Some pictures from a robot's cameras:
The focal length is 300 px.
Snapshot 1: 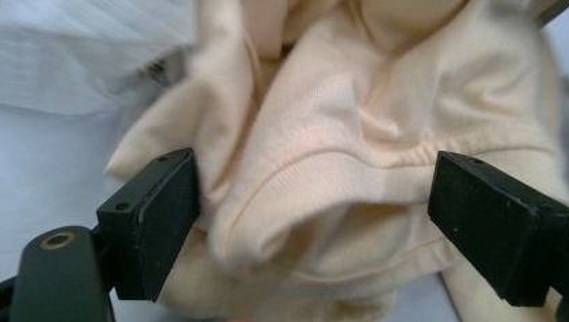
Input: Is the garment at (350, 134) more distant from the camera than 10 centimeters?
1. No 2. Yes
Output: 1
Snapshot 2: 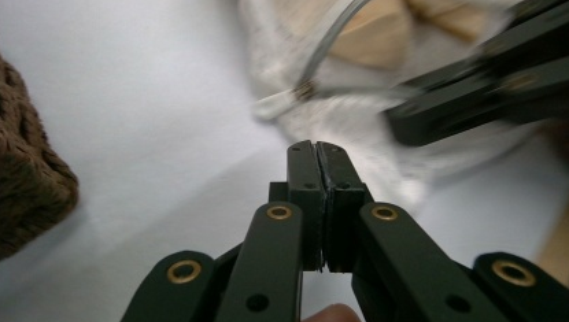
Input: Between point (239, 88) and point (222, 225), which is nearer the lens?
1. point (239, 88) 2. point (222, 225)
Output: 2
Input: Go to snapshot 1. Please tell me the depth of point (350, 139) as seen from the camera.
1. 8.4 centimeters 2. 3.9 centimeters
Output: 1
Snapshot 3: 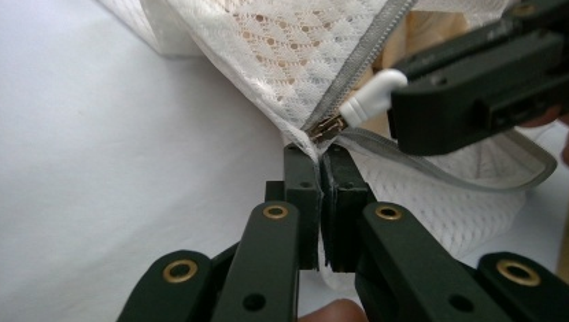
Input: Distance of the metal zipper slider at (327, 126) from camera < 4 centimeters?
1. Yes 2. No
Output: 2
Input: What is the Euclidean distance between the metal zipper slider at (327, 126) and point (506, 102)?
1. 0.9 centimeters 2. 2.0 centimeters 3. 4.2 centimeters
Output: 3
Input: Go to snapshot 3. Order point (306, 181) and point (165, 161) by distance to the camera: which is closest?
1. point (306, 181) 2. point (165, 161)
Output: 1
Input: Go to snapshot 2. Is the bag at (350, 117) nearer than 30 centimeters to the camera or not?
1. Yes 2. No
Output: 1
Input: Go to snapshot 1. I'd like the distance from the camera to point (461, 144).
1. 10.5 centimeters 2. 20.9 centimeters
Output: 1
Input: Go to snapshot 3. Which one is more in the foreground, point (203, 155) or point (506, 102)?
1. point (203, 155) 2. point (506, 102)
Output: 2
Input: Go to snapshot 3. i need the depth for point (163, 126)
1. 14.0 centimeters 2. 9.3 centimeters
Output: 1
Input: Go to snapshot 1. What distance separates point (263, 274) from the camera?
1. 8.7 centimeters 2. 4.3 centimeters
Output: 1
